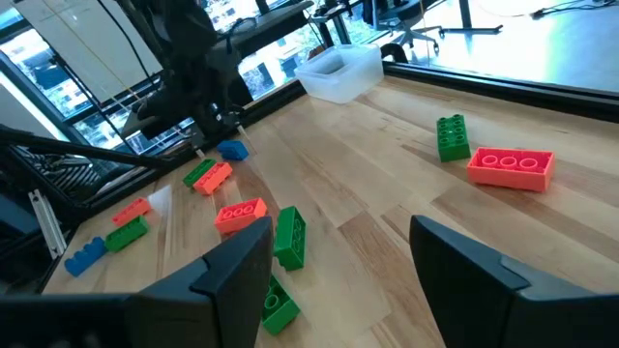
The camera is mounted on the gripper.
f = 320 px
Drawing a vertical line through the green block at (455,150), how many of the red block at (237,216) and the green block at (455,150) lie strictly to its right in the picture: none or one?
None.

If the red block at (237,216) were pushed toward the left edge of the photo, would it get horizontally farther from the green block at (455,150)?
Yes.

If you index the photo as a matrix with rows counted from the top, does the red block at (237,216) sit in a later row than the green block at (455,150)?
Yes.

